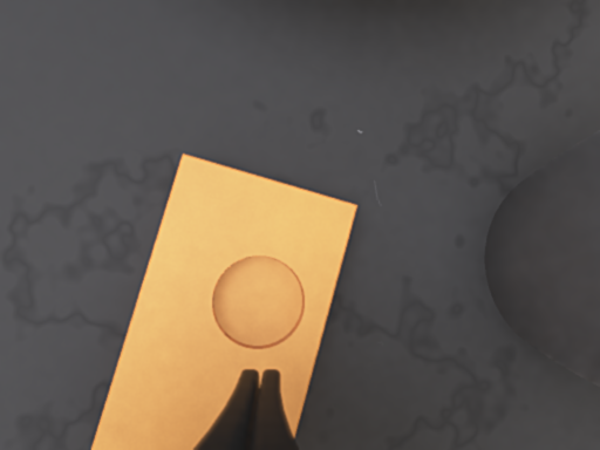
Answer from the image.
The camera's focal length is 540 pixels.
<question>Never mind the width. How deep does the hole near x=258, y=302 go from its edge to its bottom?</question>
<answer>Around 0.7 cm</answer>
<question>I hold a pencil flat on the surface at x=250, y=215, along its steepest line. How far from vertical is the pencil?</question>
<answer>Around 90 degrees</answer>
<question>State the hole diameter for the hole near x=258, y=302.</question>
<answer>Around 2.6 cm</answer>
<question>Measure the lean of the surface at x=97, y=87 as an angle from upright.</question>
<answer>Around 90 degrees</answer>
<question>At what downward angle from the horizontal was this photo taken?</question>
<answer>Around 83 degrees</answer>
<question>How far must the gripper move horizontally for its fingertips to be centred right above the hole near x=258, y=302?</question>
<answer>Around 1.7 cm</answer>
